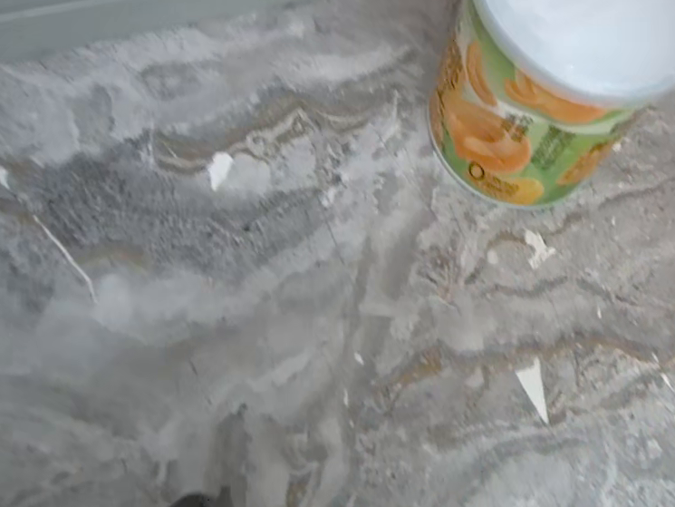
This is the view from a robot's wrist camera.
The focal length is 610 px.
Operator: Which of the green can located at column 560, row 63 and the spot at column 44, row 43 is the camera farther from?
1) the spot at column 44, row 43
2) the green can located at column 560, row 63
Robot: 1)
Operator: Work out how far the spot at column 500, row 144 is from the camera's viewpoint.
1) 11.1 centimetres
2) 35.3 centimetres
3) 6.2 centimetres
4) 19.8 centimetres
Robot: 4)
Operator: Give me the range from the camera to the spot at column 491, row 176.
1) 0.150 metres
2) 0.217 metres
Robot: 2)
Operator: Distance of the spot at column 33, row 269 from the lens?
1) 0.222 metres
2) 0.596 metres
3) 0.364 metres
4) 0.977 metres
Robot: 1)
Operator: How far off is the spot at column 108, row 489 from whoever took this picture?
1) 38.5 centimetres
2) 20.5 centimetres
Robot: 2)
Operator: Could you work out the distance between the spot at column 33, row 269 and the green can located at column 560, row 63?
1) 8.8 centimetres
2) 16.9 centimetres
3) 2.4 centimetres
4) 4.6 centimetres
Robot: 2)
